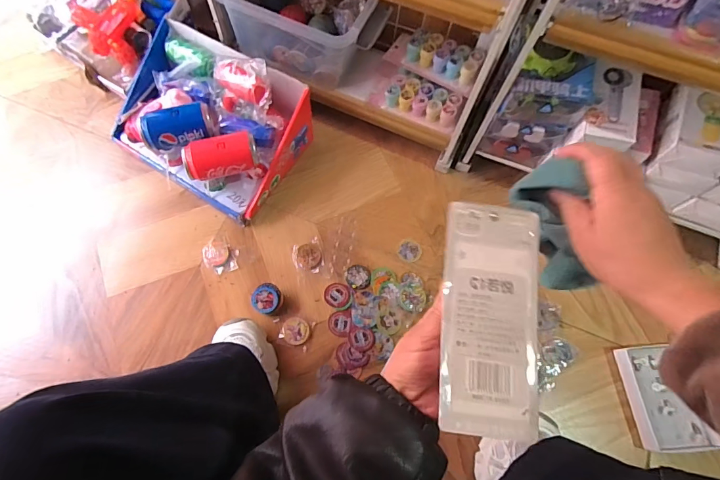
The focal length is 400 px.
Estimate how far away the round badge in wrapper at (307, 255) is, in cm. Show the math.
Endpoints: (313, 237), (313, 273)
Real size ~ 6.7 cm
Size in the image = 273 - 237 = 36 px
Distance = focal length * real size / size in the image = 400 * 6.7 / 36 = 74.4 cm
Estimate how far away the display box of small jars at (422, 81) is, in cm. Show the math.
Endpoints: (383, 57), (469, 92)
Real size ~ 16.7 cm
Size in the image = sqrt((469 - 383)**2 + (92 - 57)**2) = 93 px
Distance = focal length * real size / size in the image = 400 * 16.7 / 93 = 71.8 cm
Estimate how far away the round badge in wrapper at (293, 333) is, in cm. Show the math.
Endpoints: (279, 327), (311, 337)
Real size ~ 6.0 cm
Size in the image = sqrt((311 - 279)**2 + (337 - 327)**2) = 34 px
Distance = focal length * real size / size in the image = 400 * 6.0 / 34 = 70.6 cm
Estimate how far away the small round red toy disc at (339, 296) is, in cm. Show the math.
Endpoints: (323, 296), (352, 296)
Real size ~ 5.3 cm
Size in the image = 352 - 323 = 29 px
Distance = focal length * real size / size in the image = 400 * 5.3 / 29 = 73.1 cm
